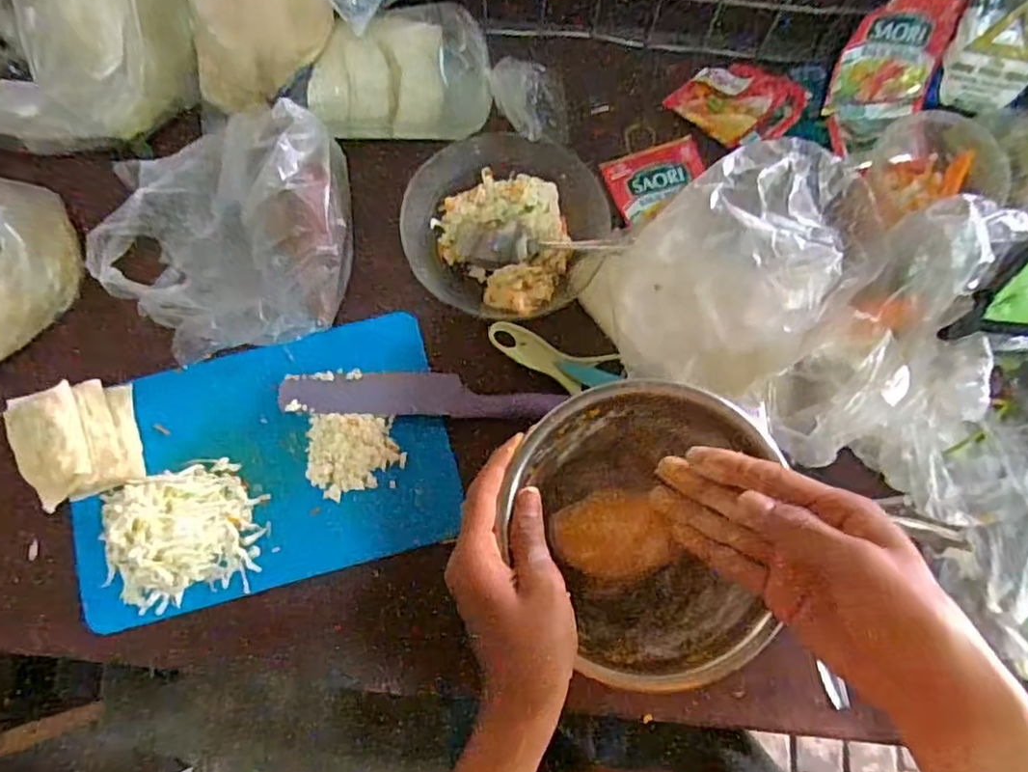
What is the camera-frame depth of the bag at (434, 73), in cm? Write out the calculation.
Edge pixels: (304, 92), (565, 97)
Physical span across the view ~ 21.9 cm
Apparent span = sqrt((565 - 304)**2 + (97 - 92)**2) = 261 px
Focal length ~ 640 px
Distance = focal length * physical span / apparent span = 640 * 21.9 / 261 = 53.7 cm
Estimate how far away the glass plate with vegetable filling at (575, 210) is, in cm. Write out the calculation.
Edge pixels: (399, 226), (612, 226)
Physical span across the view ~ 17.3 cm
Apparent span = 612 - 399 = 213 px
Distance = focal length * physical span / apparent span = 640 * 17.3 / 213 = 52.0 cm
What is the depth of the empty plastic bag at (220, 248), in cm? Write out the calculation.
Edge pixels: (85, 239), (353, 238)
Physical span across the view ~ 20.7 cm
Apparent span = sqrt((353 - 85)**2 + (239 - 238)**2) = 268 px
Distance = focal length * physical span / apparent span = 640 * 20.7 / 268 = 49.4 cm
